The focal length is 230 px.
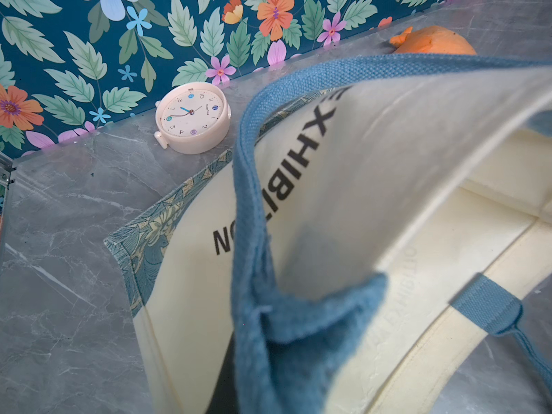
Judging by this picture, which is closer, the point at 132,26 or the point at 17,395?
the point at 17,395

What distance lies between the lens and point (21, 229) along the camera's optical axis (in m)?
0.34

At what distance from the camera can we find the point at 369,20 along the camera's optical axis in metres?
0.51

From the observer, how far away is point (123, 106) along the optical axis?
43.0 centimetres

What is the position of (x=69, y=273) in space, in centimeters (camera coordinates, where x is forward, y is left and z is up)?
(30.9, 30.6, -9.1)

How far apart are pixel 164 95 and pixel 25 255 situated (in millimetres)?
351

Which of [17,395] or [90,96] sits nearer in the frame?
[17,395]

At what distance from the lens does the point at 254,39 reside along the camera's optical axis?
0.44 metres

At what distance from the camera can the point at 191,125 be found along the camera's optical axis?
0.38 metres

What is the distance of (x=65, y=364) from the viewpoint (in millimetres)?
260

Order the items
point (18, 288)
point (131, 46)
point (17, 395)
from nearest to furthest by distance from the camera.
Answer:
1. point (17, 395)
2. point (18, 288)
3. point (131, 46)

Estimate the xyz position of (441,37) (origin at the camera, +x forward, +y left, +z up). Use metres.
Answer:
(0.343, -0.222, 0.217)

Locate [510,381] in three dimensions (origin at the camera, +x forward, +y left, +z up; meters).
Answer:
(0.259, -0.233, -0.164)

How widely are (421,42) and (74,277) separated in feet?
1.91

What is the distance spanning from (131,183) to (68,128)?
20.4 centimetres

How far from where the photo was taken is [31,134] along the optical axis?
1.311 feet

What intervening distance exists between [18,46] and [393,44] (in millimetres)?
629

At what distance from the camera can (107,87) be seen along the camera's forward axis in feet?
1.30

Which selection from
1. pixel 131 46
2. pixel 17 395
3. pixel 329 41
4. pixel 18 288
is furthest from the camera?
pixel 329 41

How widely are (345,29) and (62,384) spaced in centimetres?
72.7

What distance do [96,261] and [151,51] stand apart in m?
0.34

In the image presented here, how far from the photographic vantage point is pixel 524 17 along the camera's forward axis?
20.00 inches

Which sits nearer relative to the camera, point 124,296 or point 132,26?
point 124,296
